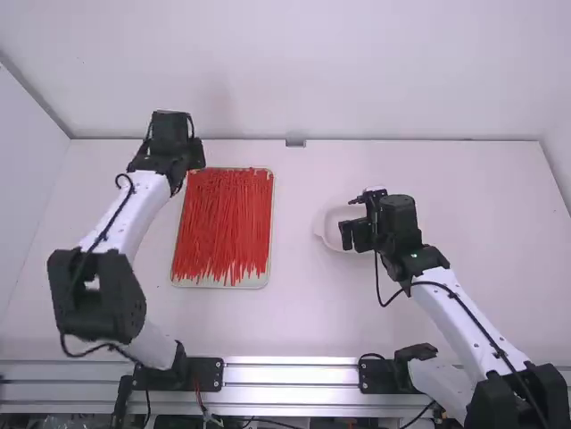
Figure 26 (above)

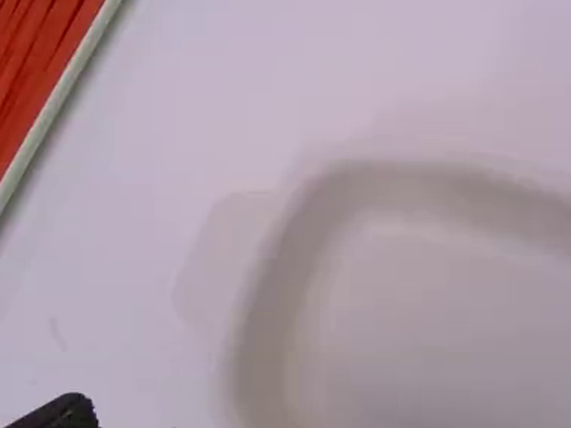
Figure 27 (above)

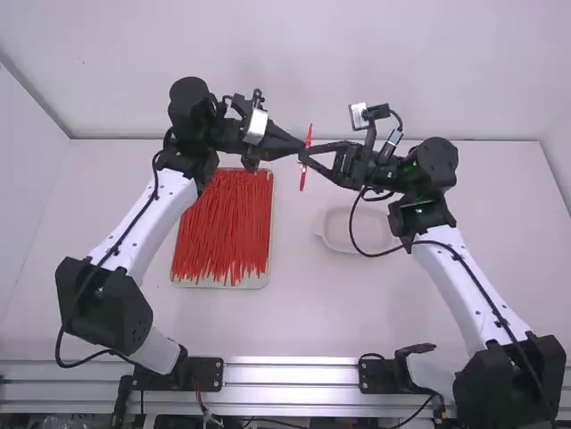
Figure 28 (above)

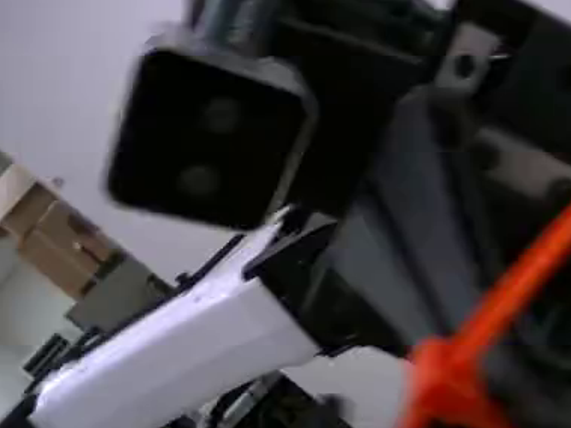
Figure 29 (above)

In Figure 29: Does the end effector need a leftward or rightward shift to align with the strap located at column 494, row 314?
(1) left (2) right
(2)

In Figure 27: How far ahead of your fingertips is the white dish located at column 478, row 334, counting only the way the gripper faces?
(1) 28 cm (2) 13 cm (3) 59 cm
(2)

